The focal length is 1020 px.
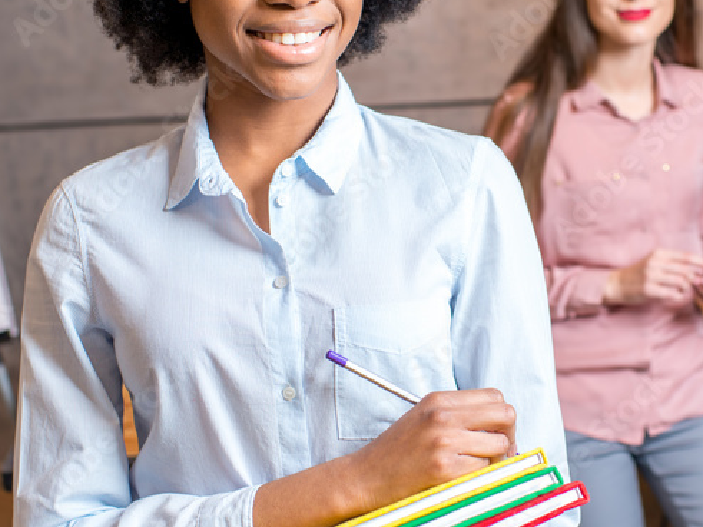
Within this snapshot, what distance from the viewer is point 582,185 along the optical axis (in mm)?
2066

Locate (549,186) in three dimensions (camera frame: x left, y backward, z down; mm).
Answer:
(-409, -2085, -158)

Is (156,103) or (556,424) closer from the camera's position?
(556,424)

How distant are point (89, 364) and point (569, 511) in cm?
56

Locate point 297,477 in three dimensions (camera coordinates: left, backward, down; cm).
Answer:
(5, -105, 21)

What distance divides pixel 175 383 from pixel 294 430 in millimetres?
138

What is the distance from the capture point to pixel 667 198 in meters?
2.06

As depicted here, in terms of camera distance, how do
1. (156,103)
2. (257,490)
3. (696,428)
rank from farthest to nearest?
(156,103) → (696,428) → (257,490)

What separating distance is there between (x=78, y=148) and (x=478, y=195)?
257 cm

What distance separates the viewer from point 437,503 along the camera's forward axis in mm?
944

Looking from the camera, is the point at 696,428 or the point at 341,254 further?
the point at 696,428

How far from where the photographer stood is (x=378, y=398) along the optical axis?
1.14 metres

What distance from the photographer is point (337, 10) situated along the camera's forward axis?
112 cm

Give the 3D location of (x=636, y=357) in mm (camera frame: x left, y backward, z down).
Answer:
(-555, -1958, 184)

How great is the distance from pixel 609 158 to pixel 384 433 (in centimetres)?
120

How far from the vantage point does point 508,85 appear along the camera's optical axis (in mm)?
2275

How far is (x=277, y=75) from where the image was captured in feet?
3.62

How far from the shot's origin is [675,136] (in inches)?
81.1

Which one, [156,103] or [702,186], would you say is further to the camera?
[156,103]

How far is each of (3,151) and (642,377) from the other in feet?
7.82

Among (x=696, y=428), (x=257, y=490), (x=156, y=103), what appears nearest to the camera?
(x=257, y=490)

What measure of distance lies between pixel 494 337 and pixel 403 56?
88.7 inches

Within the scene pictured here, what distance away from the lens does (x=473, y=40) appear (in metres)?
3.23
